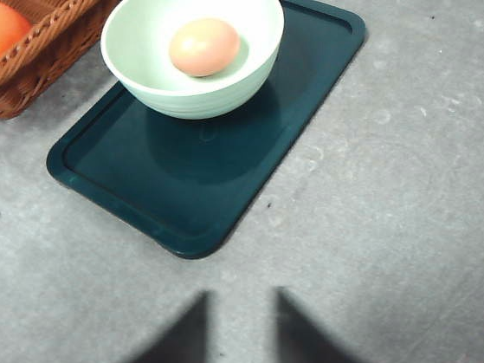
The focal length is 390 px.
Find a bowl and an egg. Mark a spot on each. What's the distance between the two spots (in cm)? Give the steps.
Bowl: at (140, 28), depth ≈ 31.5 cm
Egg: at (203, 48), depth ≈ 30.0 cm
Gap across the image ≈ 5.7 cm
Depth gap = 31.5 - 30.0 = 1.5 cm
Total distance = √(gap across the image² + depth gap²) = √(5.7² + 1.5²) = 5.9 cm
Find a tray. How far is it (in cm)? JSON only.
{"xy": [180, 179], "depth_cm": 29.6}
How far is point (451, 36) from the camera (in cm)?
34.4
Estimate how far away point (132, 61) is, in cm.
30.4
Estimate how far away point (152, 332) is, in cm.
24.9
